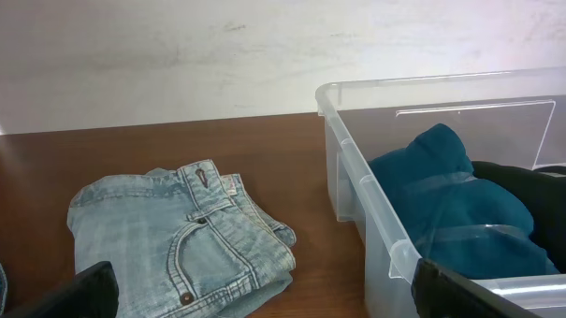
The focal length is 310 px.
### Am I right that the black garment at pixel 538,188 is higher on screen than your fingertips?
yes

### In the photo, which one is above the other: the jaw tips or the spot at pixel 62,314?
the jaw tips

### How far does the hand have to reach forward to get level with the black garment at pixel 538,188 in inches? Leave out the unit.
7.1

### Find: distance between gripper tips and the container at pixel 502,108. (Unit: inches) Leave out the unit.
15.7

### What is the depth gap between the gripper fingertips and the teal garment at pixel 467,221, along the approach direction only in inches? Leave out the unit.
5.3

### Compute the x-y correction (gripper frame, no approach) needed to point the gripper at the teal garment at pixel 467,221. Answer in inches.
6.5 to the right, then 3.0 down

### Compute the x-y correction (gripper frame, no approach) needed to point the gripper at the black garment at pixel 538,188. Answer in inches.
10.2 to the right, then 2.8 down

